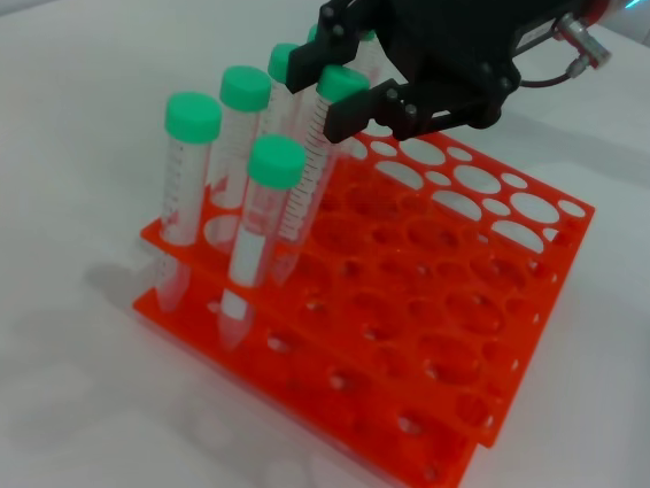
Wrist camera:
- farther object (the spot at pixel (504, 260) | the spot at pixel (301, 456)): spot at pixel (504, 260)
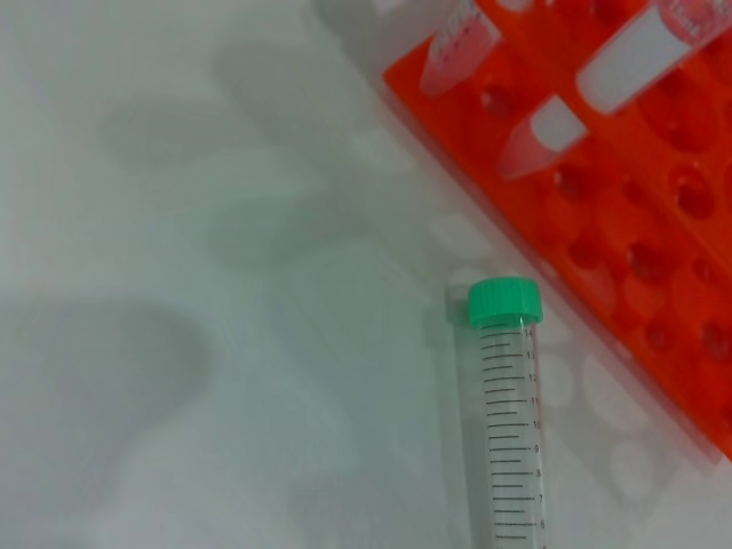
- farther object (the spot at pixel (127, 340) | the rack @ (595, 229)): rack @ (595, 229)
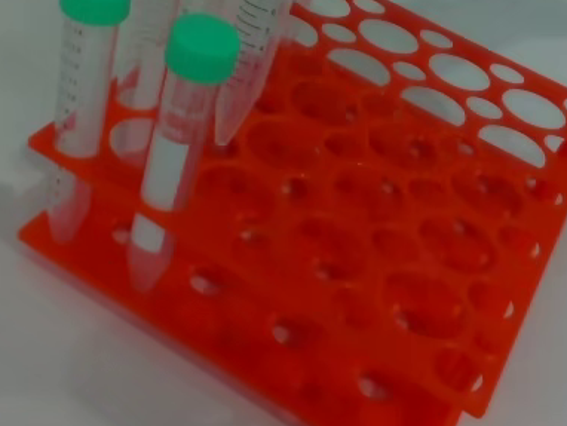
- farther object (the spot at pixel (500, 199) | the spot at pixel (457, 330)): spot at pixel (500, 199)
